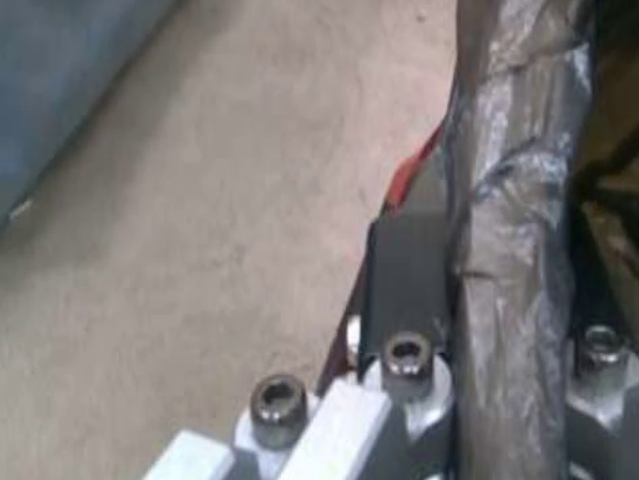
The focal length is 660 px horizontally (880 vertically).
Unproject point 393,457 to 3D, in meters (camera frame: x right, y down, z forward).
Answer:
(0.011, 0.023, 0.094)

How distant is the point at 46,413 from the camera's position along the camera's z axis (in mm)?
577

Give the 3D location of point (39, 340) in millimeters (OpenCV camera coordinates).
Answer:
(-239, 64, 616)

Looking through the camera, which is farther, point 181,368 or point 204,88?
point 204,88

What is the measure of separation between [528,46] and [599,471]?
0.05 metres

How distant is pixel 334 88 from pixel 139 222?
10.77 inches

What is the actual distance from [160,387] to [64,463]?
0.269ft

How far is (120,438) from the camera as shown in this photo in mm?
566

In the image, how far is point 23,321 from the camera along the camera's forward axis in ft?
2.06

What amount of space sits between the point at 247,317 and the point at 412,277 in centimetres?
52.7

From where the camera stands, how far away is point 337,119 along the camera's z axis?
31.54 inches

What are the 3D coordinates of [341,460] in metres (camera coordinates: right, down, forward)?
(0.003, 0.021, 0.086)

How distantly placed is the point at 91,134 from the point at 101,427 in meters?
0.29

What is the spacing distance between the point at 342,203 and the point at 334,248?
51 millimetres

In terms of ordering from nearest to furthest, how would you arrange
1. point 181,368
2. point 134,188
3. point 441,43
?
point 181,368 → point 134,188 → point 441,43

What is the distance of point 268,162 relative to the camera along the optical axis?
756 mm

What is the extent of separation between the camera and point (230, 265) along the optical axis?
26.42 inches

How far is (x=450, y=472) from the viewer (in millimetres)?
100

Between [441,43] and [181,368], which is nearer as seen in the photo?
[181,368]

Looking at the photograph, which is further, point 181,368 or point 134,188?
point 134,188

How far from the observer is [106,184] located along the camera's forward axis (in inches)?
28.37

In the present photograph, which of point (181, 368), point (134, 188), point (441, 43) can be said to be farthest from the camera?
point (441, 43)

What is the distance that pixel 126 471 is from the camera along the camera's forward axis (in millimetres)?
551
